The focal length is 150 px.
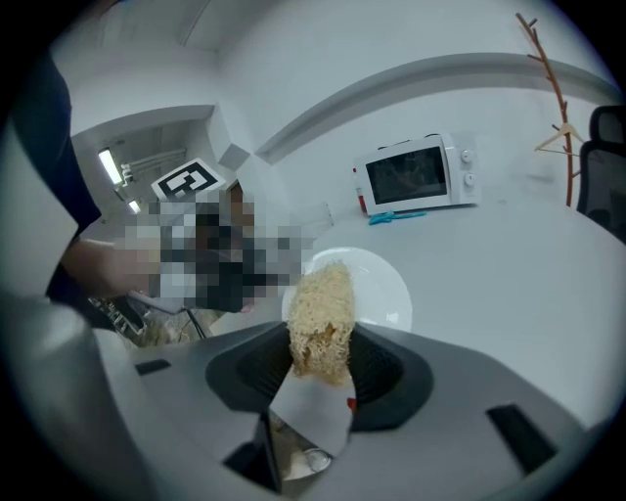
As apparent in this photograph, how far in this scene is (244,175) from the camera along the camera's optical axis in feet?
4.43

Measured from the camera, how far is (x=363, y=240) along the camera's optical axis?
42.9 centimetres

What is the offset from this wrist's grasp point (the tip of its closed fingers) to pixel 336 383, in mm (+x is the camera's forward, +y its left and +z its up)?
(-20, -21, -45)

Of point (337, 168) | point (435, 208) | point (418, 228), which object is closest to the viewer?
point (418, 228)

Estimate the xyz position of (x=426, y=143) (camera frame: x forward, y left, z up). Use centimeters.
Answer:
(34.5, -34.9, 34.0)

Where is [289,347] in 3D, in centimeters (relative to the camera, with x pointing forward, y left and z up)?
(9.3, 2.0, -7.0)

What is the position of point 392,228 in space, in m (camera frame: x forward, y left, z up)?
(0.433, -0.236, 0.067)

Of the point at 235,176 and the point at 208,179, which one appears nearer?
the point at 208,179

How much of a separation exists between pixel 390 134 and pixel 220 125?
57.38 inches

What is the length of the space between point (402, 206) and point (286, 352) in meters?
0.57

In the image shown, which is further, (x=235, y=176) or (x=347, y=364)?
(x=235, y=176)

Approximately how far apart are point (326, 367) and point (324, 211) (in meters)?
0.88

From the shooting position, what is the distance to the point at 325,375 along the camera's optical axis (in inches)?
3.40

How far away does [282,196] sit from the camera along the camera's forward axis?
1404 mm

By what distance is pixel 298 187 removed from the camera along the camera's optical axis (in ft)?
4.14

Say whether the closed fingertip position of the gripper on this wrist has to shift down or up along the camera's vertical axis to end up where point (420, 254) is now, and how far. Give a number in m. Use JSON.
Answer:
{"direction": "up", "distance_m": 0.042}

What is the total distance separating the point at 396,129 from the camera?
679 millimetres

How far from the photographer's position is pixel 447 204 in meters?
0.40

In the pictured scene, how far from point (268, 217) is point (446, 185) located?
1420mm

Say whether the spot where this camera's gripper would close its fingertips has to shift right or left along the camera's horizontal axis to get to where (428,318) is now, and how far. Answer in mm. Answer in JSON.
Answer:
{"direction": "right", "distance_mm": 144}

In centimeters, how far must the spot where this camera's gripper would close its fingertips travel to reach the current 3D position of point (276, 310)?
18.6

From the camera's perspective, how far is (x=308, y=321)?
0.09 m

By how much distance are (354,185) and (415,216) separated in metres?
0.65

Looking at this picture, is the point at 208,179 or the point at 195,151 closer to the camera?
the point at 208,179

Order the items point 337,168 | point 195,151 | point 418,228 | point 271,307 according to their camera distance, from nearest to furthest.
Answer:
point 271,307, point 418,228, point 337,168, point 195,151

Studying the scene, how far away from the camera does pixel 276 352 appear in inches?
3.07

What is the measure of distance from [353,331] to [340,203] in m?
1.13
